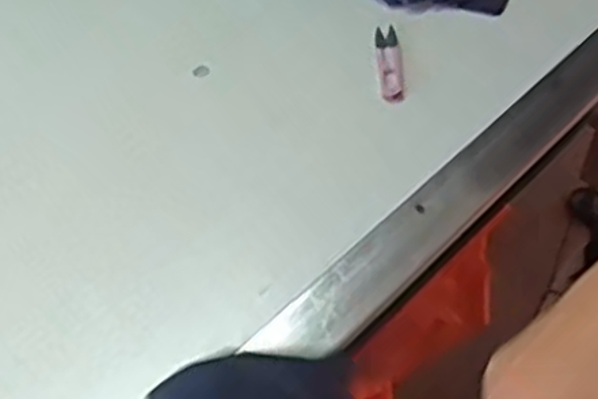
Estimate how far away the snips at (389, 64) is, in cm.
82.7
